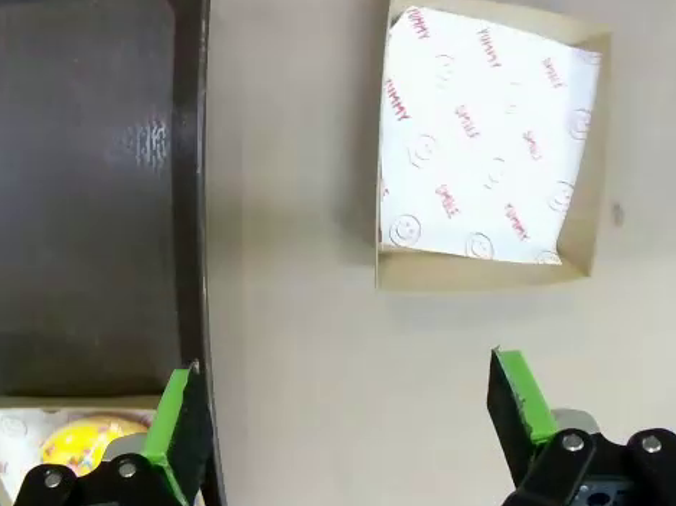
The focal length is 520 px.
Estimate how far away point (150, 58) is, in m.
0.231
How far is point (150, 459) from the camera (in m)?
0.087
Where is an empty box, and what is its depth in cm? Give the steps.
Pixel: (490, 160)
Opposite edges: (484, 289), (499, 4)
Apparent size = √((499 - 484)² + (289 - 4)²) = 285 px
Real size ≈ 15.0 cm
Depth = focal length · real size / apparent size = 520 · 15.0 / 285 = 27.4 cm
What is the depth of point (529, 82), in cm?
27.5
